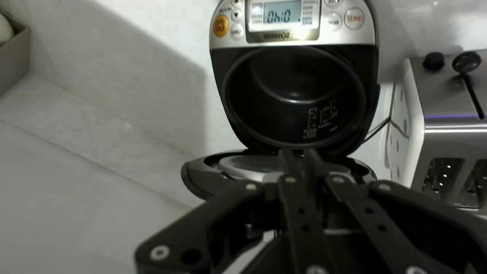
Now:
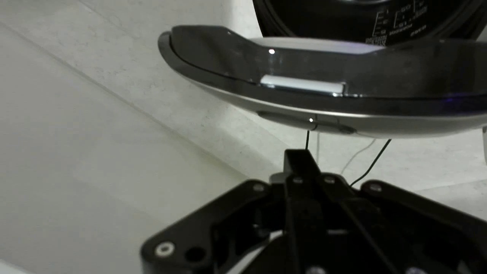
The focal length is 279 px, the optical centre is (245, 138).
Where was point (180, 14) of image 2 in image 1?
[163, 102]
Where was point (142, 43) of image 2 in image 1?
[129, 122]
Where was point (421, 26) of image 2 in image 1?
[334, 125]
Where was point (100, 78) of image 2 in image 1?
[95, 157]
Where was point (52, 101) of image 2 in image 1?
[56, 184]
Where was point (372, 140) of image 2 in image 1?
hidden
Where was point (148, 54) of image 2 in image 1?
[134, 131]
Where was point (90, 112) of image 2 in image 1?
[89, 188]
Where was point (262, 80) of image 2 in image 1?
hidden
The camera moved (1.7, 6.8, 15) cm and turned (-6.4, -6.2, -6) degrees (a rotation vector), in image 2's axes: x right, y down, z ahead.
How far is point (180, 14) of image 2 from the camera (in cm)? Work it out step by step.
In image 1: (163, 102)
Lens distortion: small
Without the rotation = (163, 102) rotated by (6.4, 6.2, 6) degrees = (199, 64)
Disparity in y = 64 - 14 = 50 px
Pixels from centre = 64 - 138 = -74 px
Depth = (focal length * move down - pixels from centre * move ahead) / disparity = (279 * 6.8 - (-74) * 15) / 50 = (1897.2 - (-1110)) / 50 = 3007.2 / 50 = 60.1 cm
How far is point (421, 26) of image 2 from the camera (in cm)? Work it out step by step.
In image 1: (334, 125)
Lens distortion: small
Without the rotation = (334, 125) rotated by (6.4, 6.2, 6) degrees = (372, 104)
Disparity in y = 104 - 26 = 78 px
Pixels from centre = 104 - 138 = -34 px
Depth = (focal length * move down - pixels from centre * move ahead) / disparity = (279 * 6.8 - (-34) * 15) / 78 = (1897.2 - (-510)) / 78 = 2407.2 / 78 = 30.9 cm
